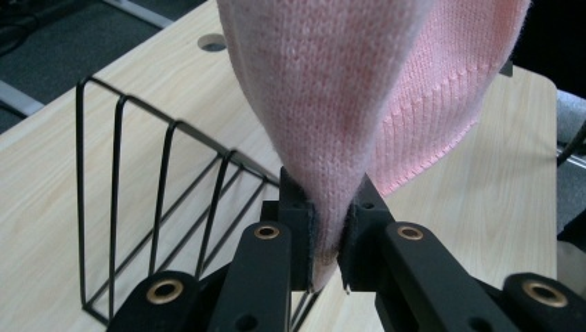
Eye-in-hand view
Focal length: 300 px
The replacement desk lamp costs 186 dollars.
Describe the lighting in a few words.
Fairly even indoor lighting
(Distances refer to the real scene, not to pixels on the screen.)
Point (x=210, y=51) is how far from point (x=484, y=152)?
16.5 inches
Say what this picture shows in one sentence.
A black gripper holds a pink knitted item above a light wooden table, next to a black wire rack.
Can you see whether point (x=325, y=17) or point (x=484, y=152) is farther from the camera?
point (x=484, y=152)
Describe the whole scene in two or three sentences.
Two black gripper jaws pinch the end of a pink knitted fabric over a light wood-grain tabletop. A black wire rack with slanted bars is on the left side of the table. Dark flooring is visible beyond the table's edges.
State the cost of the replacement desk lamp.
The replacement desk lamp costs 186 dollars.
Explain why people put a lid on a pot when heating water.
A lid traps heat and steam, so the water comes to a boil faster.
